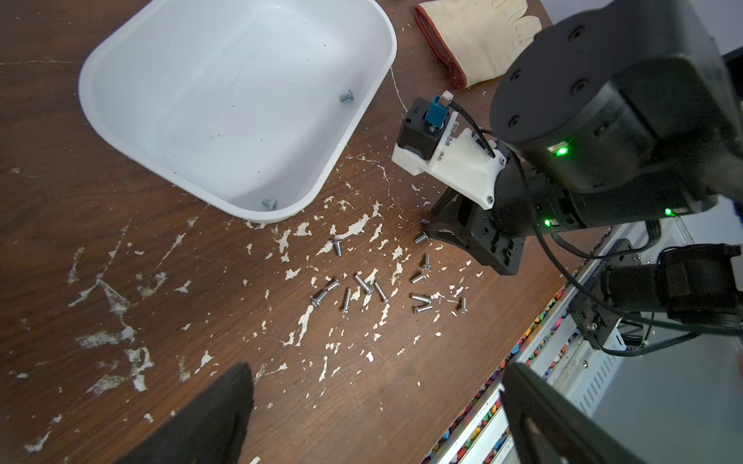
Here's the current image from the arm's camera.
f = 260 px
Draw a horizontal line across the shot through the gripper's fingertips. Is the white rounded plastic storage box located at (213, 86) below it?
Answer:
no
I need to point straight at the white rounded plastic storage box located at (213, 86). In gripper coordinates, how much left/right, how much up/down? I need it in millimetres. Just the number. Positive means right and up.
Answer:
(-153, 90)
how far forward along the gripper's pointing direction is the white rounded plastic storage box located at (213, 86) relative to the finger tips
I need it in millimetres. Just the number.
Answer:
215
